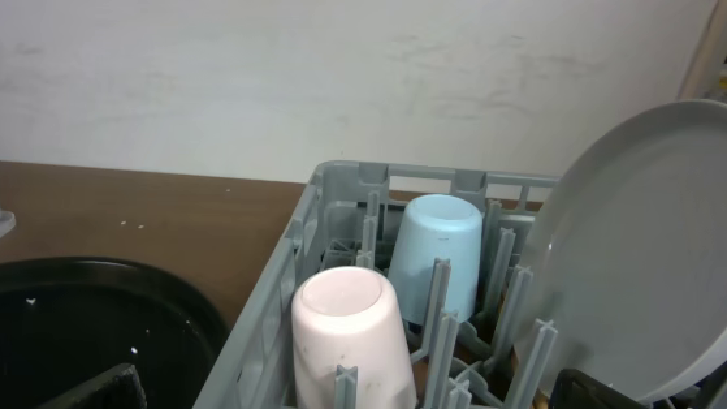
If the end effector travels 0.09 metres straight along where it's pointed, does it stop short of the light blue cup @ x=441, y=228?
Yes
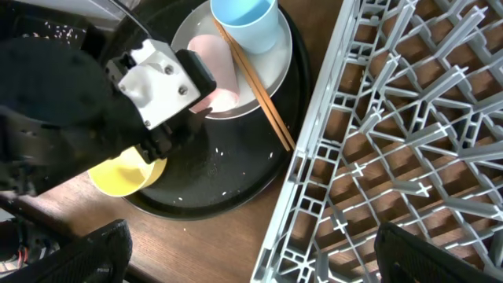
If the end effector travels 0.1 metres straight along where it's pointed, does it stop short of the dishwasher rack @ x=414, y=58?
Yes
